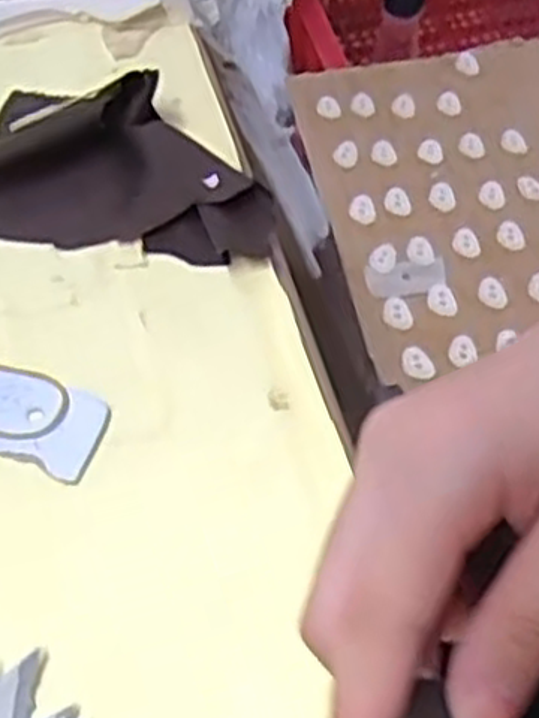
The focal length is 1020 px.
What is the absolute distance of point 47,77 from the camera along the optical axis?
48.1 centimetres

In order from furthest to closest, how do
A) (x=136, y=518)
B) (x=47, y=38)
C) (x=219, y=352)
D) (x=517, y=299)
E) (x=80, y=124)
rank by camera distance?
(x=517, y=299) > (x=47, y=38) > (x=80, y=124) > (x=219, y=352) > (x=136, y=518)

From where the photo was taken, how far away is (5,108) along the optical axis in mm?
463

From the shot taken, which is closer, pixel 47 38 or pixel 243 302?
pixel 243 302

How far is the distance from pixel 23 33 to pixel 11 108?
0.190ft

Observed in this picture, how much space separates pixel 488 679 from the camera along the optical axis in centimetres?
21.5

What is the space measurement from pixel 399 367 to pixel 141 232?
0.870 feet

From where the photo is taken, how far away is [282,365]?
0.37m

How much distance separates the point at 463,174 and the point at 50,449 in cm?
46.0

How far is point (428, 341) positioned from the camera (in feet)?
2.11

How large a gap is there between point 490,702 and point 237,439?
0.531ft

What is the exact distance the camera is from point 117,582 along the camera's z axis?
0.33 meters

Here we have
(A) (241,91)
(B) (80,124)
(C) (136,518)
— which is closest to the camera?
(C) (136,518)

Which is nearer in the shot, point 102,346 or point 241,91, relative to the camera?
point 102,346

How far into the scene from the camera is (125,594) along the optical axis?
329 millimetres

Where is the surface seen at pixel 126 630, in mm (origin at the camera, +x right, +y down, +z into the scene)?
(-46, 87, 323)

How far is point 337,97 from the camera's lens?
0.78m

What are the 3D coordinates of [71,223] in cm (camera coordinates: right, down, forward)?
(-8.1, -5.5, 41.8)

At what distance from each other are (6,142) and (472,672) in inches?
12.42

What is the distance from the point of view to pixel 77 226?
41.8 centimetres

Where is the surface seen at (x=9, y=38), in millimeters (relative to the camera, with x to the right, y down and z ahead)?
(-124, -152, 497)

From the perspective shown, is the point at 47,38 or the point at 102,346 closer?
the point at 102,346

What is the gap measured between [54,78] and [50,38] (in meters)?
0.03
